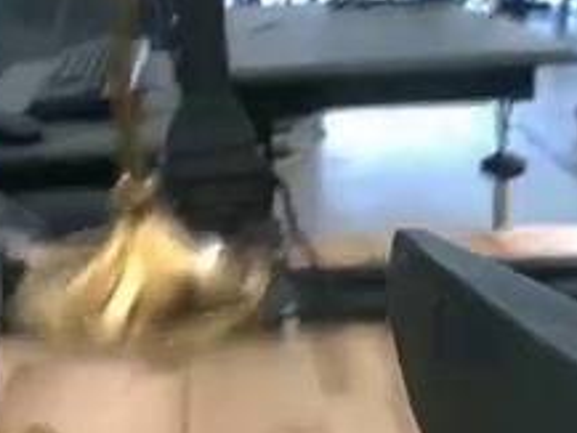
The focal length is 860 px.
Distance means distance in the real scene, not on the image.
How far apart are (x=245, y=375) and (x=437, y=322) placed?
22.19 inches

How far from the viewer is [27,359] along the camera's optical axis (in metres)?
0.67

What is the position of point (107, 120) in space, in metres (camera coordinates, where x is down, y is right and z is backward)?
(-0.122, -0.234, -1.087)

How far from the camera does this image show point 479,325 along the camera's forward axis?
92 mm

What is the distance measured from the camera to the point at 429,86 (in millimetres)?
1018

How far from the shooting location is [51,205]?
3.338 ft

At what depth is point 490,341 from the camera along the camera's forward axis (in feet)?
0.29

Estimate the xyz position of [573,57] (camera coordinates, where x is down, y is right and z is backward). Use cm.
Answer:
(-18.2, 31.1, -102.8)

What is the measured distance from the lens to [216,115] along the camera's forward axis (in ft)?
2.25

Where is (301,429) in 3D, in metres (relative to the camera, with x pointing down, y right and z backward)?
(0.137, 0.005, -0.591)

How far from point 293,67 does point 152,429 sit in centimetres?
51.9

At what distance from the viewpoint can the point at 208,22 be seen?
654 mm

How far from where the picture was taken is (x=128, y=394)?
24.66 inches

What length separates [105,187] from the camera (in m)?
1.00
